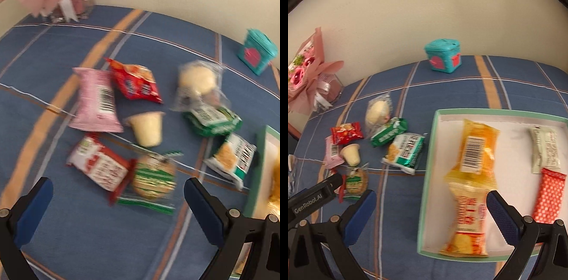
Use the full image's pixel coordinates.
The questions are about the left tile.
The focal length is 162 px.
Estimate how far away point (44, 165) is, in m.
0.200
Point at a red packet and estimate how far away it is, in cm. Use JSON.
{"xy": [135, 82], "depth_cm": 18.9}
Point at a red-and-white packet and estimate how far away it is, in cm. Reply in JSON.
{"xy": [101, 166], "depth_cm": 17.5}
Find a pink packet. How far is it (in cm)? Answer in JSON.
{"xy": [96, 100], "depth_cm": 19.5}
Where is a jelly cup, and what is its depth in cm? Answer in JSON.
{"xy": [148, 126], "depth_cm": 18.5}
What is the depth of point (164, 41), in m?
0.286
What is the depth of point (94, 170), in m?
0.173
